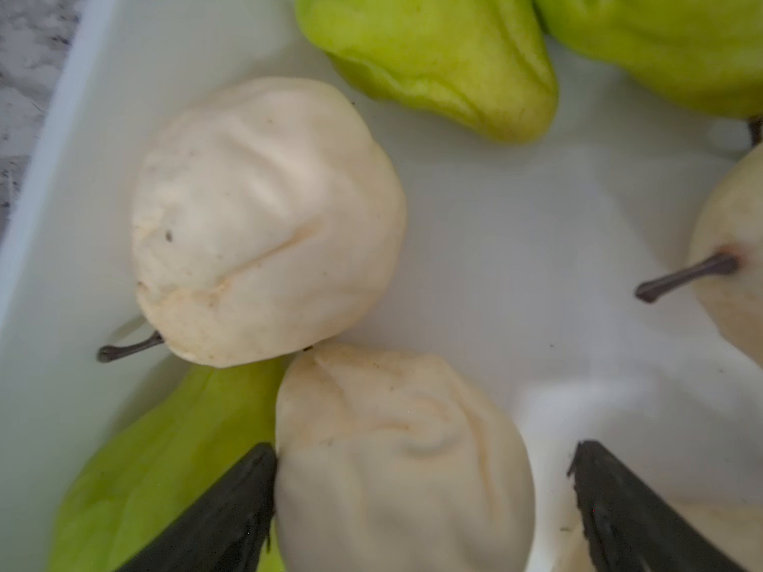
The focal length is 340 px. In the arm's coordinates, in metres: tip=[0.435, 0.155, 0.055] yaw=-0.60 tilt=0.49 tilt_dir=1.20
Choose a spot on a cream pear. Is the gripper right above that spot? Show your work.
Cream pear: at (398, 458)
Spot straight below the gripper: (420, 465)
Gap right in the image: about -0.004 m
Gap up in the image: about 0.009 m
Image right, in the arm's axes = (cos(yaw), sin(yaw)) = (cos(-0.60), sin(-0.60)) = (0.825, -0.565)
Image up, in the arm's axes = (-sin(yaw), cos(yaw)) = (0.565, 0.825)
Move = gap right * image right + gap up * image up = -0.004 * (0.825, -0.565) + 0.009 * (0.565, 0.825) = (0.002, 0.010) m
New position = tip + move = (0.435, 0.155) + (0.002, 0.010) = (0.437, 0.165) m
Distance to move = sqrt(0.002^2 + 0.010^2) = 0.010 m
Lined up (within 0.02 m)? 0.010 < 0.02, so yes
